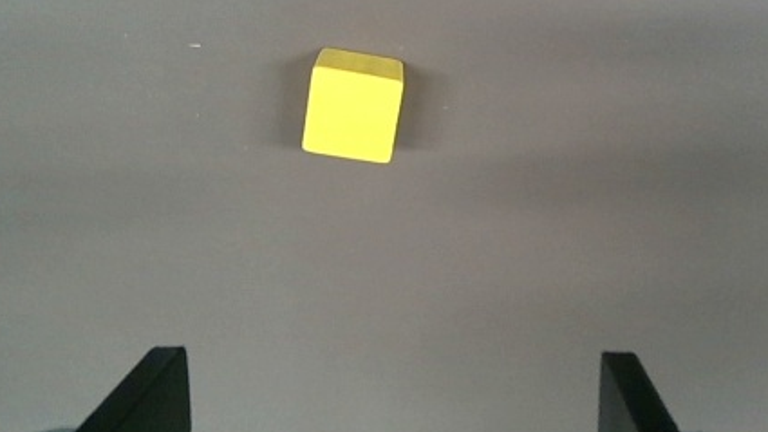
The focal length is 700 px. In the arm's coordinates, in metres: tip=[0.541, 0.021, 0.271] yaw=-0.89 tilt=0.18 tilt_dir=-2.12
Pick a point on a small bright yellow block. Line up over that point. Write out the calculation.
Small bright yellow block: at (356, 89)
Spot straight below the gripper: (397, 109)
Error right in the picture: about -0.022 m
Error up in the picture: about 0.013 m
Picture right, in the arm's axes = (cos(yaw), sin(yaw)) = (cos(-0.89), sin(-0.89)) = (0.629, -0.777)
Picture up, in the arm's axes = (-sin(yaw), cos(yaw)) = (0.777, 0.629)
Move = error right * picture right + error up * picture up = -0.022 * (0.629, -0.777) + 0.013 * (0.777, 0.629) = (-0.004, 0.025) m
Target = tip + move = (0.541, 0.021) + (-0.004, 0.025) = (0.537, 0.046) m
Distance to move = sqrt((-0.004)^2 + 0.025^2) = 0.025 m
Lined up before moving (within 0.02 m)? 0.025 >= 0.02, so no
